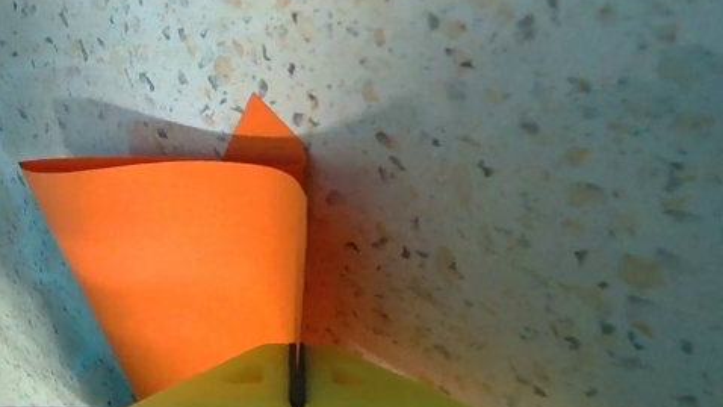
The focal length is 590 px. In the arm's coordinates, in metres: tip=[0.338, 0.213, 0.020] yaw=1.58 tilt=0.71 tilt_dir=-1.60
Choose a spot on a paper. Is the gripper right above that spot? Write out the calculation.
Paper: at (183, 250)
Spot straight below the gripper: (348, 334)
Offset right in the image ≈ -0.037 m
Offset up in the image ≈ 0.003 m
Image right, in the arm's axes = (cos(yaw), sin(yaw)) = (cos(1.58), sin(1.58)) = (-0.009, 1.000)
Image up, in the arm's axes = (-sin(yaw), cos(yaw)) = (-1.000, -0.009)
Move = offset right × image right + offset up × image up = -0.037 × (-0.009, 1.000) + 0.003 × (-1.000, -0.009) = (-0.003, -0.037) m
New position = tip + move = (0.338, 0.213) + (-0.003, -0.037) = (0.335, 0.176) m
Distance to move = √((-0.003)² + (-0.037)²) = 0.037 m
Lined up (within 0.02 m)? 0.037 ≥ 0.02, so no
